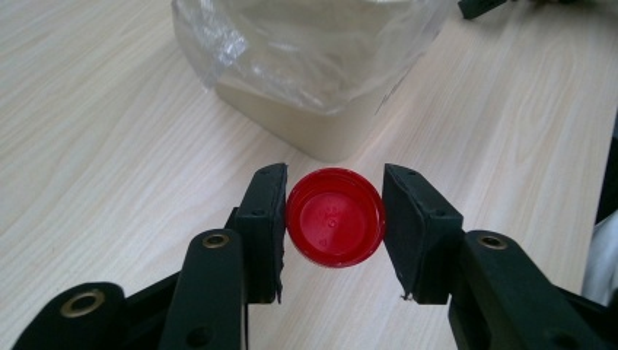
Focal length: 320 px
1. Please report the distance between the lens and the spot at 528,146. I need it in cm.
It's about 26.5 centimetres away.
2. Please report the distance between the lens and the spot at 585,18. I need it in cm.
It's about 34.5 centimetres away.
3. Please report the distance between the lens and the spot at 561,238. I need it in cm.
It's about 23.0 centimetres away.
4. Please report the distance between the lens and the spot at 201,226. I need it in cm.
It's about 22.0 centimetres away.
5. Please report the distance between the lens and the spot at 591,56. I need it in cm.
It's about 31.9 centimetres away.
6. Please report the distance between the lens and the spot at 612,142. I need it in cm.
It's about 28.1 centimetres away.
